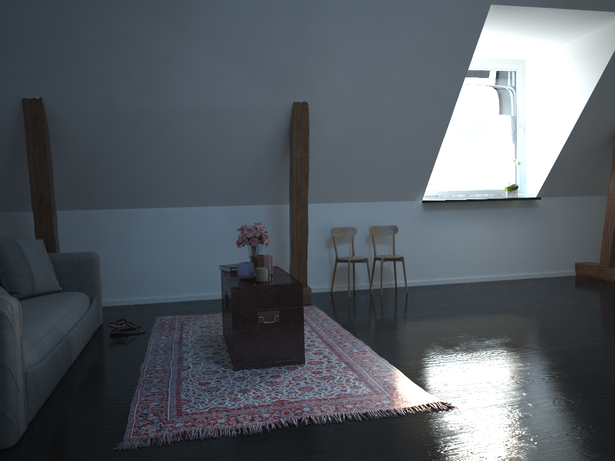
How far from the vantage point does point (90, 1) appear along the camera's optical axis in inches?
153

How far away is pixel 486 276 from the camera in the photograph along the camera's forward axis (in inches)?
242

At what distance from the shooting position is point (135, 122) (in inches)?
181

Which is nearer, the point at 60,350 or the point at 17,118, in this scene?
the point at 60,350

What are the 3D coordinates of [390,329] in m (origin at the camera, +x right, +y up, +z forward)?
(0.62, -0.74, 3.99)

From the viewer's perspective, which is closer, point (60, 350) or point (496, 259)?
point (60, 350)

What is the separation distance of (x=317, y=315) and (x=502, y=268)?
9.08 ft

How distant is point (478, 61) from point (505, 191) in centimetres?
155

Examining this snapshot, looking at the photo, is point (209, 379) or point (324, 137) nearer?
point (209, 379)

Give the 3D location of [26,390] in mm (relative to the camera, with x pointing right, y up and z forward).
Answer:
(-1257, -715, 2380)

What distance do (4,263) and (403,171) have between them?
3.73 metres

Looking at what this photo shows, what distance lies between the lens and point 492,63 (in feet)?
20.5

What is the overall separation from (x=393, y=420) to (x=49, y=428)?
1515 millimetres

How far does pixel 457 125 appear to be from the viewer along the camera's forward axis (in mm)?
21699

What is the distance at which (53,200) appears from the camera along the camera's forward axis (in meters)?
4.56

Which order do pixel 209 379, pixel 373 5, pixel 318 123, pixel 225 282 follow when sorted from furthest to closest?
pixel 318 123 > pixel 373 5 > pixel 225 282 > pixel 209 379

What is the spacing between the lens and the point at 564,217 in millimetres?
6346

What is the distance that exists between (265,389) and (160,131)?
2.81 metres

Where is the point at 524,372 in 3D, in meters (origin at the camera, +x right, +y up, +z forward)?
(1.19, -0.78, 2.92)

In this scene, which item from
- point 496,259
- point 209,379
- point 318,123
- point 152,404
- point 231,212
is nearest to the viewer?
point 152,404

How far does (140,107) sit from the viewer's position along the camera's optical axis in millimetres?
4523

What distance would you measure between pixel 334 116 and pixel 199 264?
200 centimetres

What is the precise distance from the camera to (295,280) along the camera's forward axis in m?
3.26
